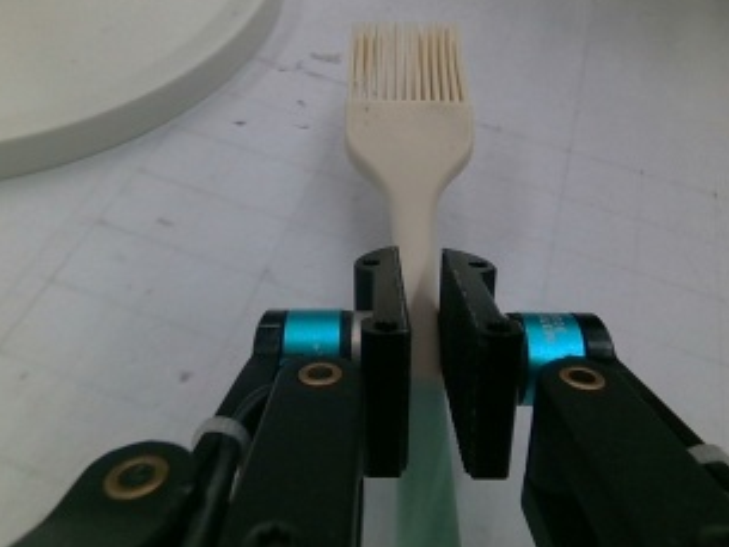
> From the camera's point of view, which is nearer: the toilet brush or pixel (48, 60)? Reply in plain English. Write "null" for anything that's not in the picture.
null
> Where along the depth axis is the cream silicone brush, counting from the camera? Answer in cm. Reply in plain English. Write "null" for anything that's not in the picture.
Estimated at 12.6cm.
